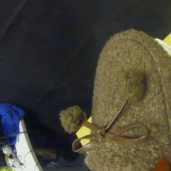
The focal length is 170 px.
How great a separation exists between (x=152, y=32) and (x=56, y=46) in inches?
19.25

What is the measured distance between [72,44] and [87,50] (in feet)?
0.28

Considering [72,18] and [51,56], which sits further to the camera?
[51,56]

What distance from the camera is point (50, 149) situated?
4.113ft

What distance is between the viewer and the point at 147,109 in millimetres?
122

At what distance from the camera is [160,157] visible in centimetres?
10.2

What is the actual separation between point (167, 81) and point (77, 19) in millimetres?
651

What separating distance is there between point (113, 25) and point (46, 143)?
38.31 inches

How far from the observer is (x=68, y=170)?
4.041 feet

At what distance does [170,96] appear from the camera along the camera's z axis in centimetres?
11.4

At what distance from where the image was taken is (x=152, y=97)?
0.12m

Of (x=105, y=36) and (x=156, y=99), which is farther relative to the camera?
(x=105, y=36)

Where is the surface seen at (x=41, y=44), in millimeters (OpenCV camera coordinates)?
(-206, -184, 725)

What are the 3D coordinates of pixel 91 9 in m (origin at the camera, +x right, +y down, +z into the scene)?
(-0.006, -0.344, 0.669)

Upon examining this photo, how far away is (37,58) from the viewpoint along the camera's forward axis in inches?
30.21

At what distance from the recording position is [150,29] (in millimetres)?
800

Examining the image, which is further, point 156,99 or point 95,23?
point 95,23
